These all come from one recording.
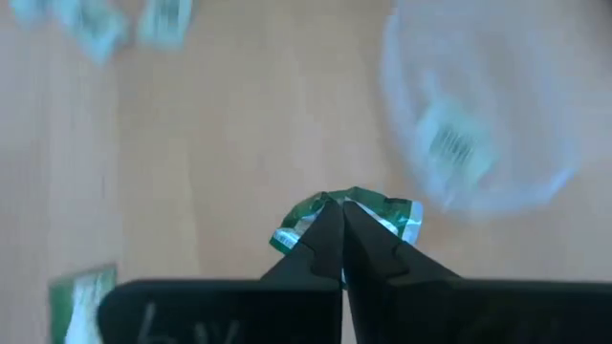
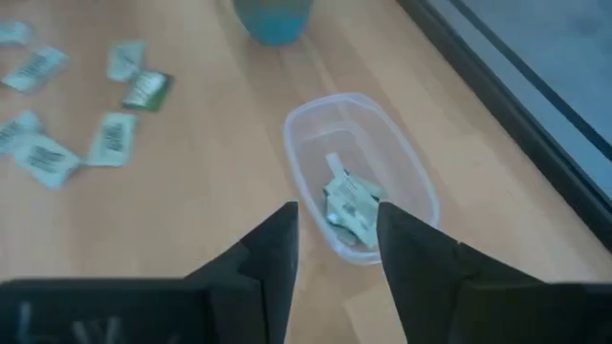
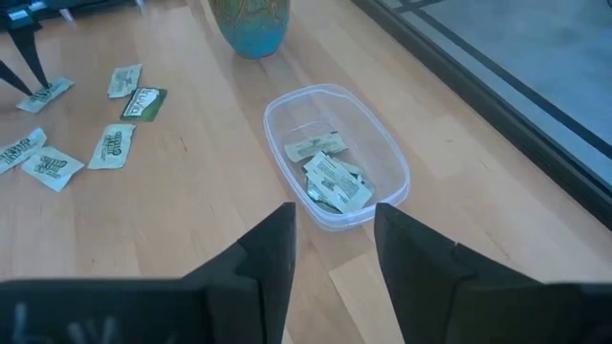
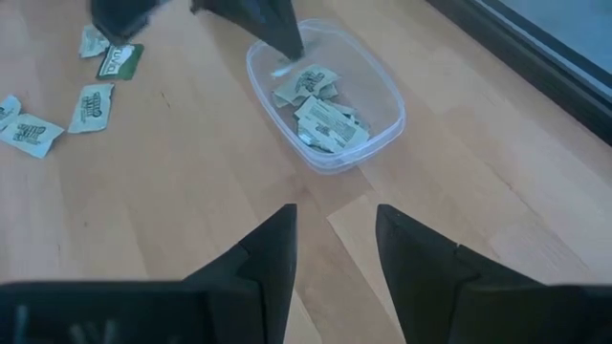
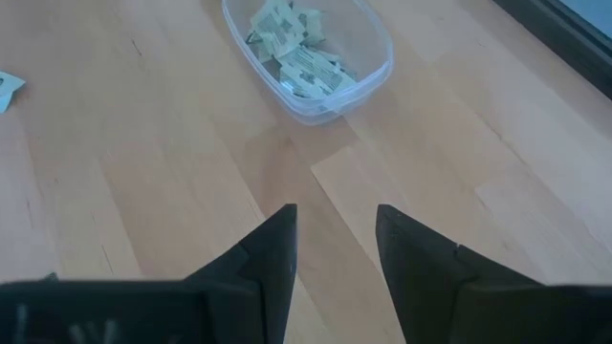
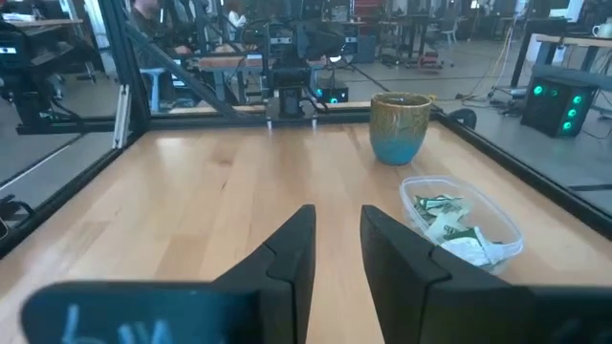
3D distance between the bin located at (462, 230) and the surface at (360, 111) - 51.4 cm
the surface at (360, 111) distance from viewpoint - 80.0 cm
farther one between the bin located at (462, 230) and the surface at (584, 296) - the bin located at (462, 230)
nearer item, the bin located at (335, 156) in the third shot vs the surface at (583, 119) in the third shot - the bin located at (335, 156) in the third shot
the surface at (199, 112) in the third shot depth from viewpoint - 36.0 cm
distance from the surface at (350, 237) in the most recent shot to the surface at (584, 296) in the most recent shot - 35.0 cm
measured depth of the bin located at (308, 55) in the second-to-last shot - 25.8 cm
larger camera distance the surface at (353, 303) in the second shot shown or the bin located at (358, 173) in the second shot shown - the bin located at (358, 173) in the second shot shown
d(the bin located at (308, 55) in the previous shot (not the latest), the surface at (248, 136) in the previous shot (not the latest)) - 8.4 cm
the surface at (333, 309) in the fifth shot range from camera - 20.0 cm
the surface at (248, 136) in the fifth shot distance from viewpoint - 25.1 cm
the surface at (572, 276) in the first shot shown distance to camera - 21.2 cm
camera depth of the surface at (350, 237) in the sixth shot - 37.7 cm
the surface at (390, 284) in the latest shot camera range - 7.7 cm
